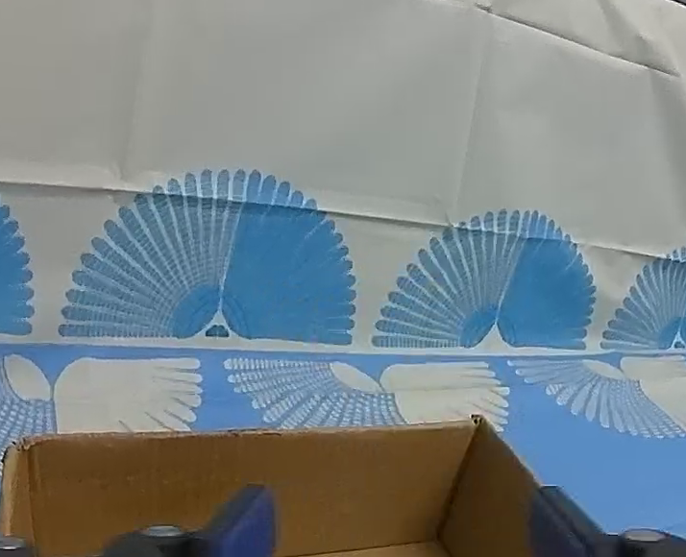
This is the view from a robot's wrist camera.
what is distance of the spot at pixel 53,60 to the camera 53.7 cm
Check whether the distance from the camera to the spot at pixel 664,158 exceeds 200 cm. Reply YES or NO. NO
Distance from camera to the spot at pixel 446,58: does it exceed 40 cm? Reply YES or NO. YES
Along the viewing direction, how far away is the spot at pixel 113,289? 60.0 cm
Would you say the spot at pixel 335,452 or the spot at pixel 635,108 is farther from the camera? The spot at pixel 635,108
